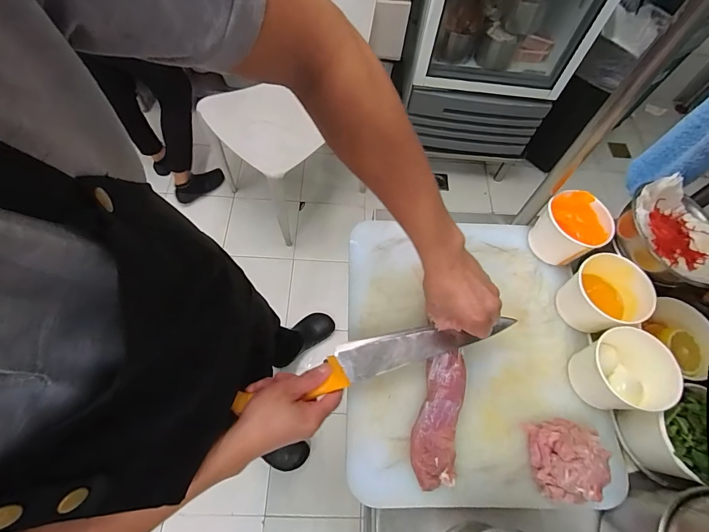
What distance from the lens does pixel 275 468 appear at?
1148mm

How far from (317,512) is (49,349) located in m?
1.15

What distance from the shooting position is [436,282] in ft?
1.29

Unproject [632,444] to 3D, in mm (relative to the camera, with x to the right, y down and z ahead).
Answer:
(356, 229, 460)

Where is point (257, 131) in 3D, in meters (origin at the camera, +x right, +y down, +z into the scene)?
(-0.324, -0.449, 1.202)

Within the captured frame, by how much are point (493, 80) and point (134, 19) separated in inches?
54.28

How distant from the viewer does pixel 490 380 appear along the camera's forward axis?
1.611ft

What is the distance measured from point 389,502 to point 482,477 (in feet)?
0.38

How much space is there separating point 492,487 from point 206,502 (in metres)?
1.00

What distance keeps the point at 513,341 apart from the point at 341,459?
0.86 m

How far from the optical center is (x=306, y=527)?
1.08m

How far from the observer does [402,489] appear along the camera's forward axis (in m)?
0.42

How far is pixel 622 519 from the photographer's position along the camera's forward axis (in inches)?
16.76

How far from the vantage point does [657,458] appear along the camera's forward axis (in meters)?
0.45

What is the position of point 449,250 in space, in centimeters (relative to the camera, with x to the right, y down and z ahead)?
(9.9, -1.6, 37.4)

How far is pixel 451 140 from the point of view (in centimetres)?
150.0

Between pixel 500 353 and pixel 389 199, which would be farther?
pixel 500 353

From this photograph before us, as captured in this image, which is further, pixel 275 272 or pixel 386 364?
pixel 275 272

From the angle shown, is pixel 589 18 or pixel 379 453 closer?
pixel 379 453

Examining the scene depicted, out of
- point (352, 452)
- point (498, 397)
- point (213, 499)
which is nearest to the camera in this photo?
point (352, 452)

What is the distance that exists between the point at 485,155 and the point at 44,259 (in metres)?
1.64

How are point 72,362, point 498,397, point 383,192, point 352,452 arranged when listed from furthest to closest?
1. point 498,397
2. point 352,452
3. point 383,192
4. point 72,362

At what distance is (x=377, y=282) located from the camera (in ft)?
1.75
